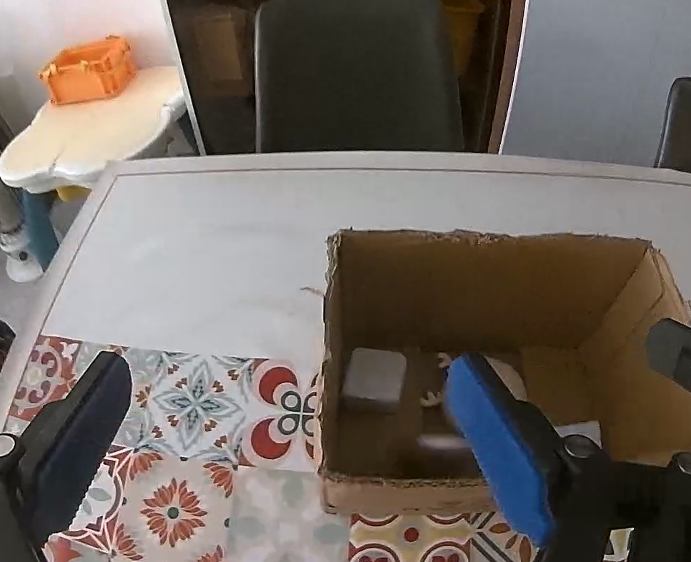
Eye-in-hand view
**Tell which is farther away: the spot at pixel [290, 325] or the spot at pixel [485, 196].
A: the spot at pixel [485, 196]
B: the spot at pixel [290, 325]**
A: the spot at pixel [485, 196]

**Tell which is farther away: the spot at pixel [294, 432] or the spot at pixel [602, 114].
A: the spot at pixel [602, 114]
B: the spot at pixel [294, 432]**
A: the spot at pixel [602, 114]

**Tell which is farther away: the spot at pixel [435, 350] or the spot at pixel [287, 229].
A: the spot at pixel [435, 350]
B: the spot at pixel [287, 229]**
B: the spot at pixel [287, 229]

